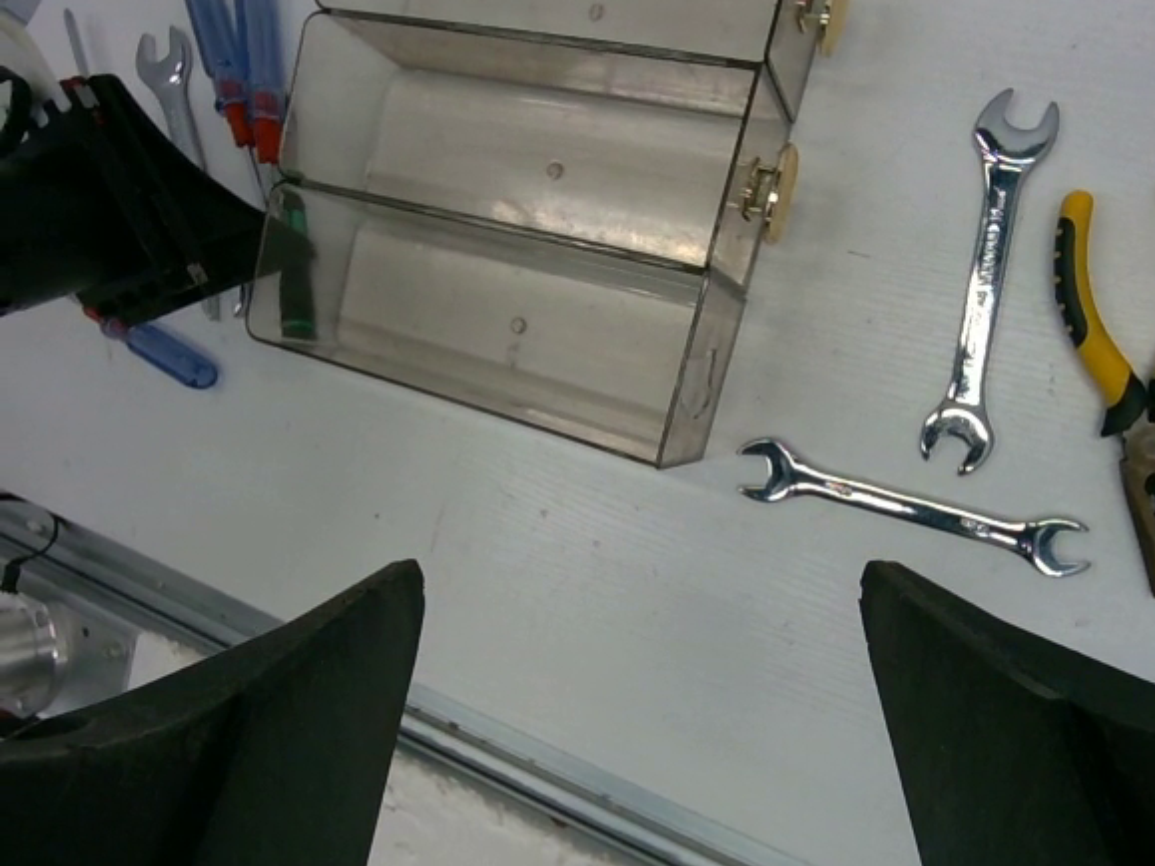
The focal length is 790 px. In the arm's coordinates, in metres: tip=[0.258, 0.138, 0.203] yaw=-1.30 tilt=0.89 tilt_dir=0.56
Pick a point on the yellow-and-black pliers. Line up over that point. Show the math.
Yellow-and-black pliers: at (1150, 416)
Where the gripper would land: (804, 507)
Gap right in the image ≈ 0.134 m
Gap up in the image ≈ 0.037 m
Image right, in the arm's axes = (cos(yaw), sin(yaw)) = (cos(-1.30), sin(-1.30)) = (0.267, -0.964)
Image up, in the arm's axes = (-sin(yaw), cos(yaw)) = (0.964, 0.267)
Move = gap right · image right + gap up · image up = 0.134 · (0.267, -0.964) + 0.037 · (0.964, 0.267) = (0.071, -0.119) m
New position = tip + move = (0.258, 0.138) + (0.071, -0.119) = (0.329, 0.019) m
Distance to move = √(0.071² + (-0.119)²) = 0.139 m
Lined up already (within 0.02 m)? 0.139 ≥ 0.02, so no
